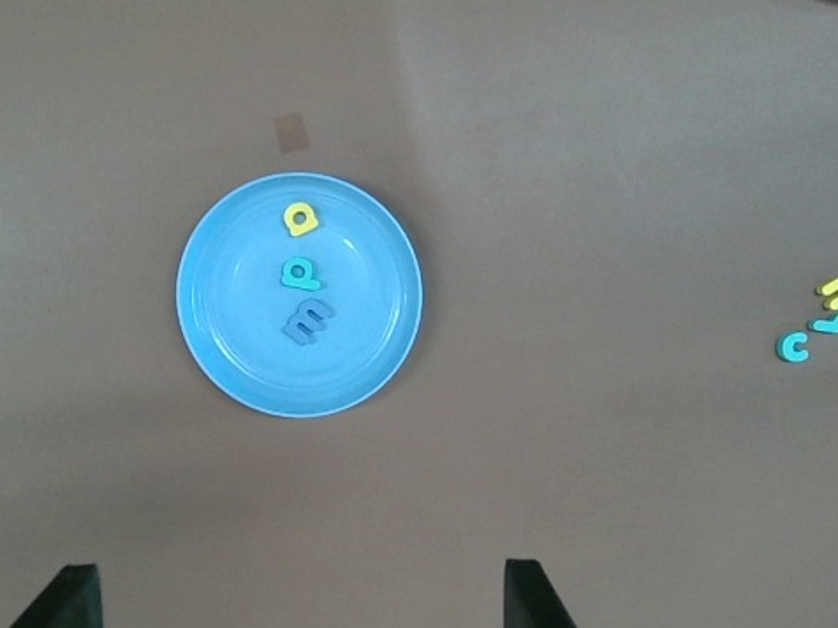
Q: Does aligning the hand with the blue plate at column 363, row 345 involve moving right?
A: yes
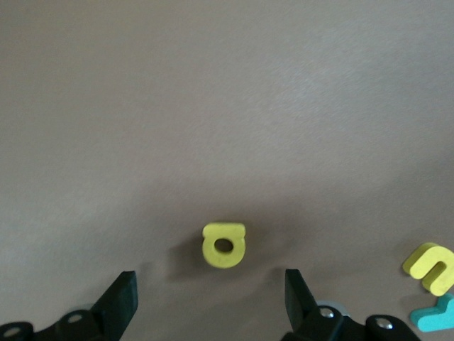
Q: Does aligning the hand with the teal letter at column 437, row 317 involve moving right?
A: yes
